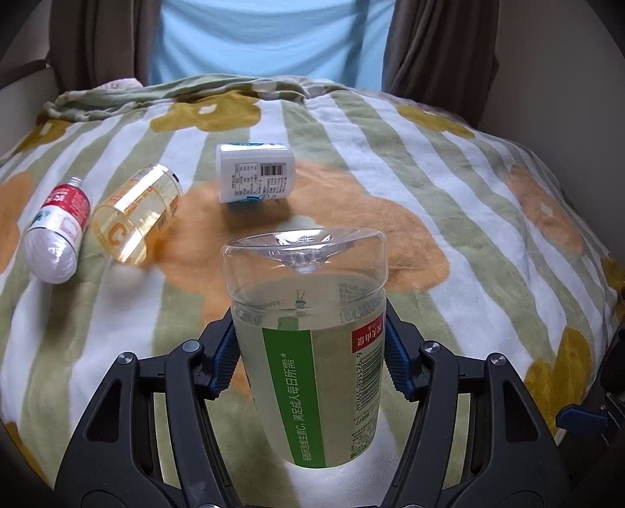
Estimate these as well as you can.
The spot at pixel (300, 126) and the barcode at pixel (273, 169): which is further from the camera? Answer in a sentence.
Looking at the spot at pixel (300, 126) and the barcode at pixel (273, 169), the one further back is the spot at pixel (300, 126).

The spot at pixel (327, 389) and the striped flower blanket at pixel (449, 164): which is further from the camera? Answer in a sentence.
Looking at the spot at pixel (327, 389) and the striped flower blanket at pixel (449, 164), the one further back is the striped flower blanket at pixel (449, 164).

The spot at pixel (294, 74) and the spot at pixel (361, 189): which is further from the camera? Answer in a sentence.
Looking at the spot at pixel (294, 74) and the spot at pixel (361, 189), the one further back is the spot at pixel (294, 74).

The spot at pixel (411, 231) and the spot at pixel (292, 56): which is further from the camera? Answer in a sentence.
Looking at the spot at pixel (411, 231) and the spot at pixel (292, 56), the one further back is the spot at pixel (292, 56).

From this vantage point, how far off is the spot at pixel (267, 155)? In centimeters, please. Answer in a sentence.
The distance from the camera to the spot at pixel (267, 155) comes out to 22 cm.

